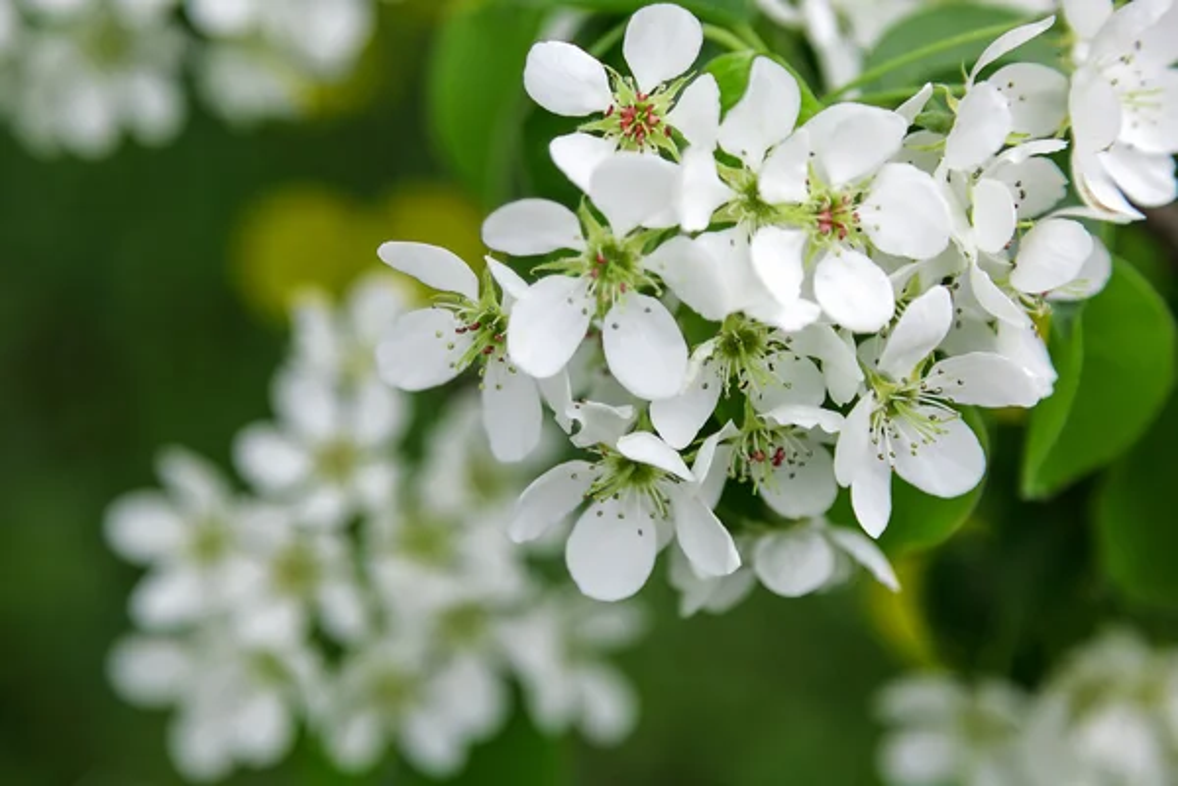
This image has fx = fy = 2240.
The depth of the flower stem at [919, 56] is 29.7 centimetres.
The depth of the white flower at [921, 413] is 28.1 centimetres.
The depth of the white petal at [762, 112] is 26.8 centimetres.
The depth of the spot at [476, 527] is 42.0 centimetres.
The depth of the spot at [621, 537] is 28.5 centimetres.
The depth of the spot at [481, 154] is 40.1 centimetres.
